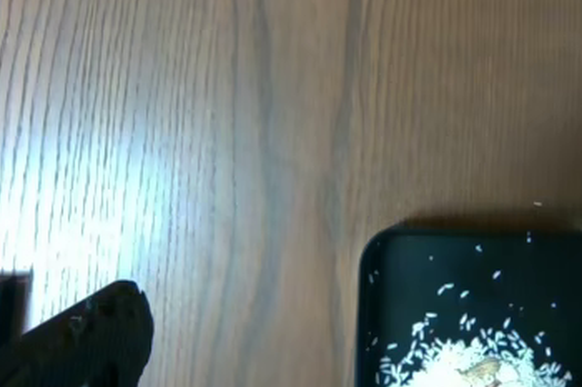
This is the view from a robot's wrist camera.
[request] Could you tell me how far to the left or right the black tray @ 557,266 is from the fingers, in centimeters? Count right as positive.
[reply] +12.8
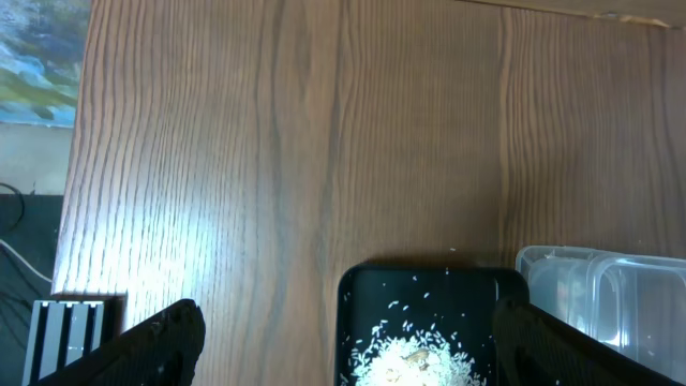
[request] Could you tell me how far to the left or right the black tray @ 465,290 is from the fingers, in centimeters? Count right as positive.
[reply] +12.8
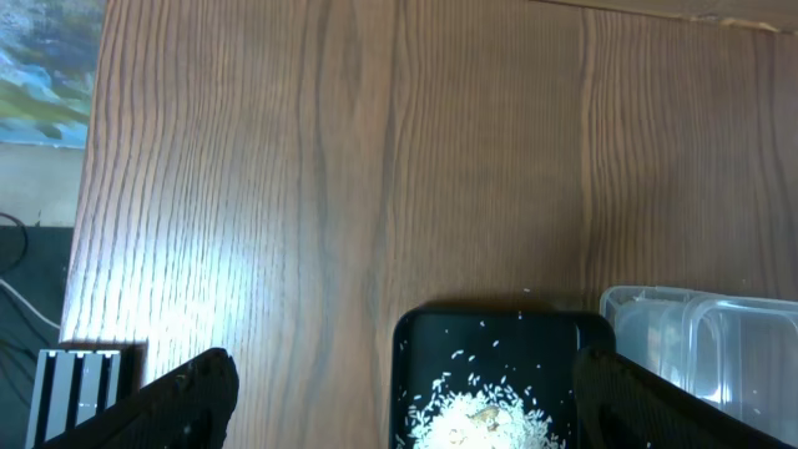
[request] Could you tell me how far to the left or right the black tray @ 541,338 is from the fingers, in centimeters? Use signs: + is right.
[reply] +12.8
